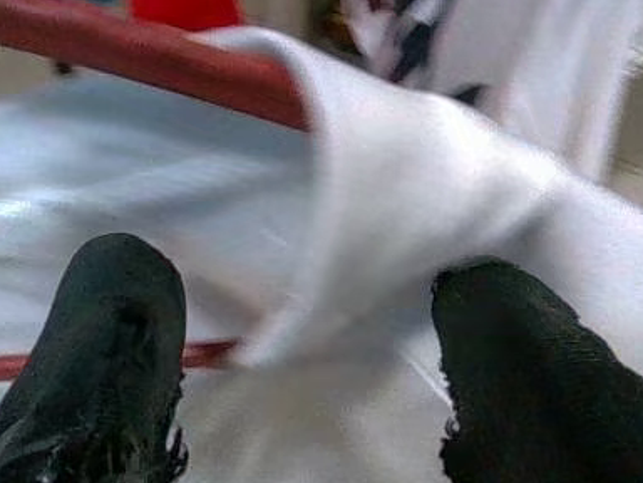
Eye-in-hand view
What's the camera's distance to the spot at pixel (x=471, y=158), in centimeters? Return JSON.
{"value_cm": 9.2}
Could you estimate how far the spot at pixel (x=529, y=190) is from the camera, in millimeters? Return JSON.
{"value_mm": 102}
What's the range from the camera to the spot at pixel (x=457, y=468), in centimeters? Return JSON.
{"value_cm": 9.0}
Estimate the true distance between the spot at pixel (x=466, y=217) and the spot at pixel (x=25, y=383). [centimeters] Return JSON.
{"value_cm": 6.1}
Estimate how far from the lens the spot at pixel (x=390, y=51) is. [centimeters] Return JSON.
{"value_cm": 55.2}
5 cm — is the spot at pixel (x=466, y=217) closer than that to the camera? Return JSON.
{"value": false}
